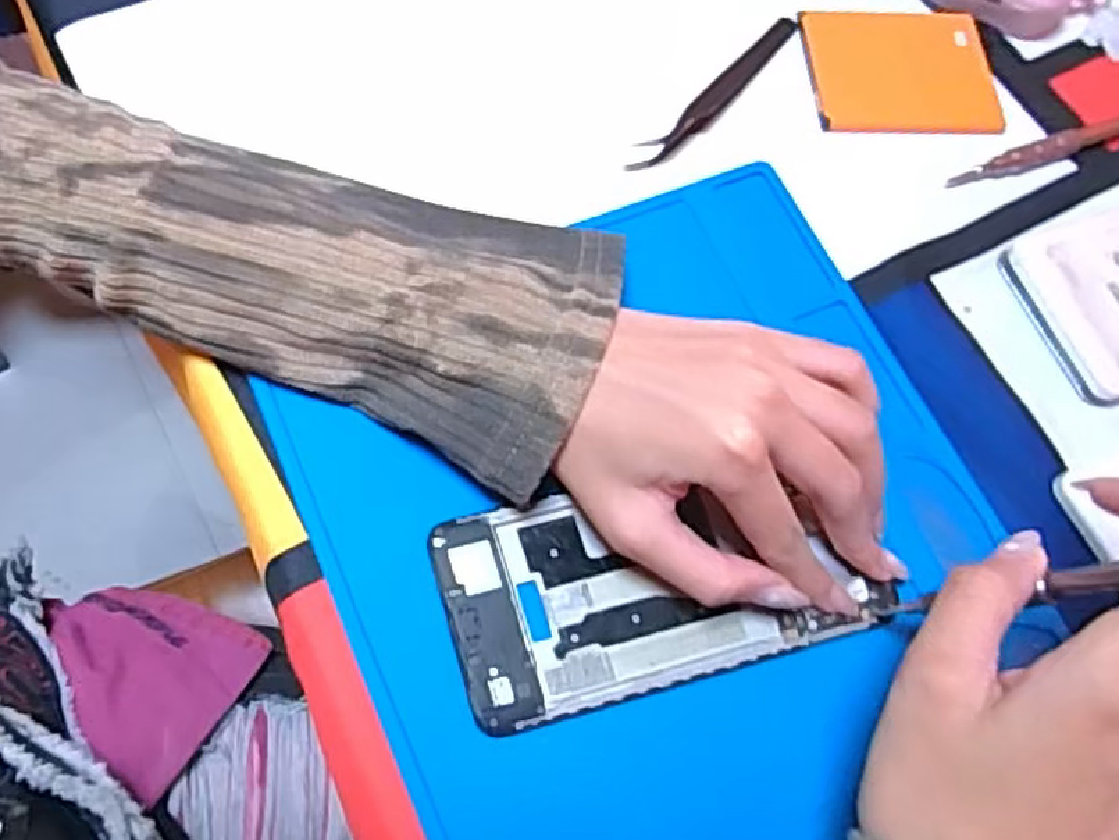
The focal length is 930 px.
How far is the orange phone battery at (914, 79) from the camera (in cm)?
41.5
